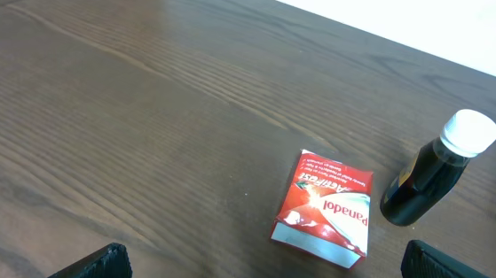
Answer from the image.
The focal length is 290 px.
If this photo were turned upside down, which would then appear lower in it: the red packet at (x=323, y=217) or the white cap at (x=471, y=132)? The white cap.
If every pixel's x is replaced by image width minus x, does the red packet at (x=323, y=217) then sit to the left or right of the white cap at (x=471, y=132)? Right.
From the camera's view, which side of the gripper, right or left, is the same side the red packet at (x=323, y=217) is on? Right.
